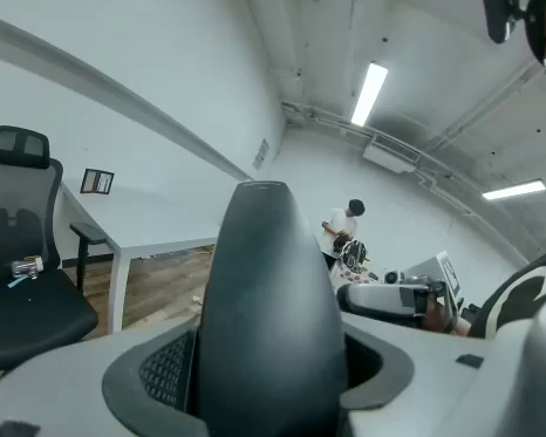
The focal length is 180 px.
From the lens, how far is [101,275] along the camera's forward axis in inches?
41.96

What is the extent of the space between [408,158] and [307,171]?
6.220 feet

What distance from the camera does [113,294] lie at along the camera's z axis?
49.8 centimetres

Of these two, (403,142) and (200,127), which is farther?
(403,142)

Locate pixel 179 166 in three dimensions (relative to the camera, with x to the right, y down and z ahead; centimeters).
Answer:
(-97.5, -56.2, 170.6)

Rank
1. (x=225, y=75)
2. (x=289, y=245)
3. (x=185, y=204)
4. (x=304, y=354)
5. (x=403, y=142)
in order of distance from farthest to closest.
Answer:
(x=403, y=142), (x=185, y=204), (x=225, y=75), (x=289, y=245), (x=304, y=354)

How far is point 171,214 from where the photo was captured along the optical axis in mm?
1091

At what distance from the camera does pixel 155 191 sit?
152.2 cm

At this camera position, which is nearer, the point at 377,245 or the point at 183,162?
the point at 183,162

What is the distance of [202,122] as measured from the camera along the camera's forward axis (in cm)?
156.3

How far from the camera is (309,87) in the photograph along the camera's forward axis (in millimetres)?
2372

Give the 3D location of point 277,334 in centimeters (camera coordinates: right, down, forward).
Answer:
(0.2, 5.2, 7.0)

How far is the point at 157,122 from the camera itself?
1.245 meters

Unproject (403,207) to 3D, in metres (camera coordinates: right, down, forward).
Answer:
(2.641, -0.252, 3.169)

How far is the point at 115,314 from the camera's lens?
503mm

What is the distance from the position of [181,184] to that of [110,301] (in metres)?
1.545

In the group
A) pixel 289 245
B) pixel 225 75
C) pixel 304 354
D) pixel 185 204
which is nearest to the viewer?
pixel 304 354

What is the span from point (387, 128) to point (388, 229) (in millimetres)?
1877

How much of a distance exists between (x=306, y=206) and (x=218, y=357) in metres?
3.616

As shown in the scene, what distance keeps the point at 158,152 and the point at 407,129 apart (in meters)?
3.426

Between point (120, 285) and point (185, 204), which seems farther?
point (185, 204)

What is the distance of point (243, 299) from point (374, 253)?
3821 millimetres

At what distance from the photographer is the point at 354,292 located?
149 mm
